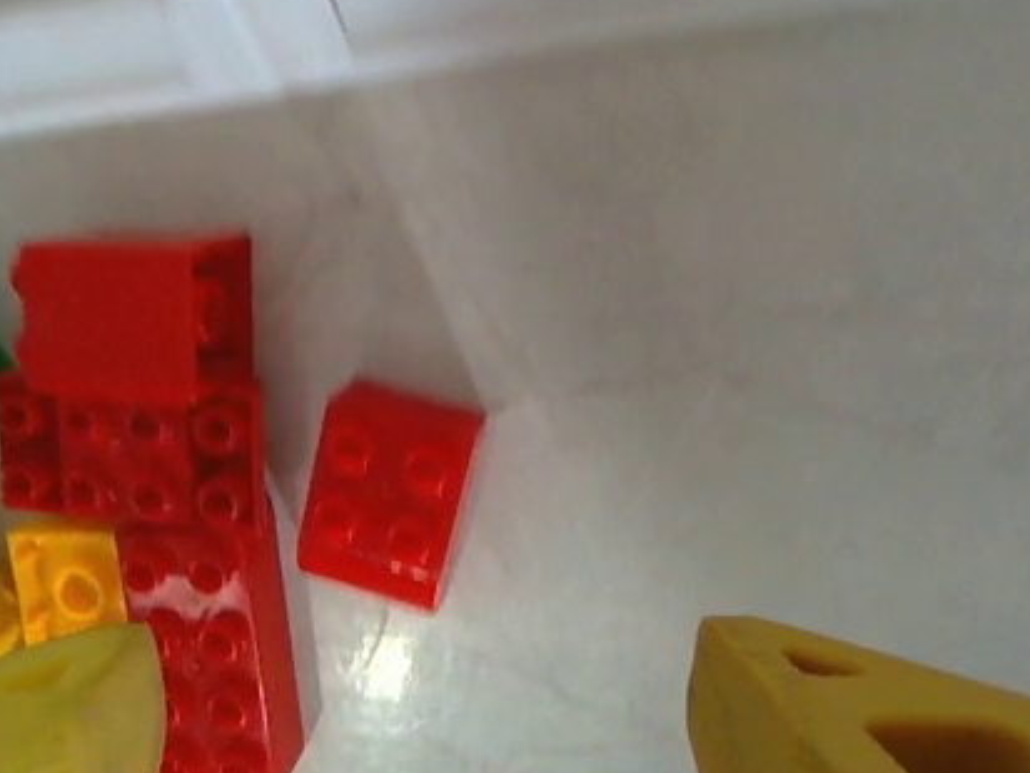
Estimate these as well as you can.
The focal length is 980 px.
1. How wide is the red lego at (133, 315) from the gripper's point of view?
about 34 mm
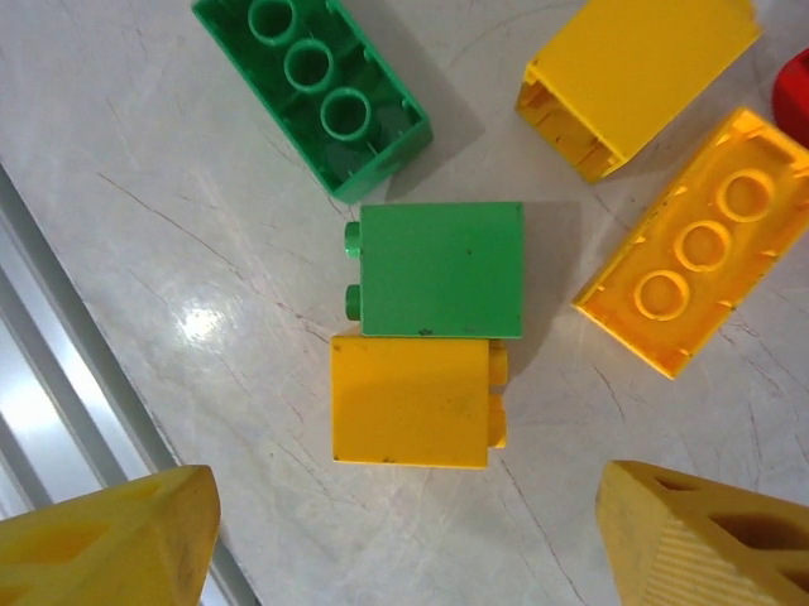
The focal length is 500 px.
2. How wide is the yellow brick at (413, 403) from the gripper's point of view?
about 42 mm
